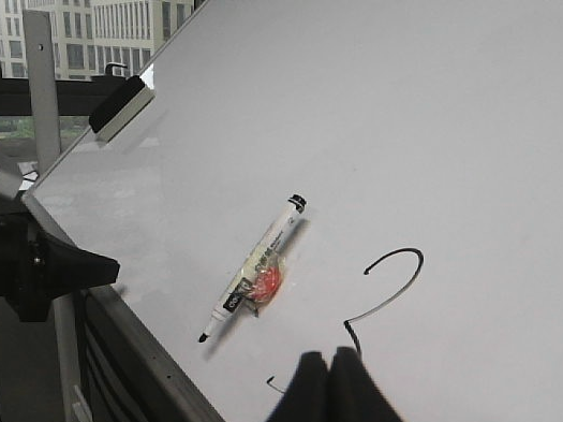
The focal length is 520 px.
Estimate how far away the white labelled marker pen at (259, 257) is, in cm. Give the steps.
True size ≈ 13.6 cm
Opposite edges: (201, 341), (301, 198)
Apparent size = √((301 − 201)² + (341 − 198)²) = 174 px
Distance from the camera = focal length × true size / apparent size = 520 × 13.6 / 174 = 40.6 cm
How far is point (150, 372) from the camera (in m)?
0.439
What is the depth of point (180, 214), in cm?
57.8
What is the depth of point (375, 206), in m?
0.404
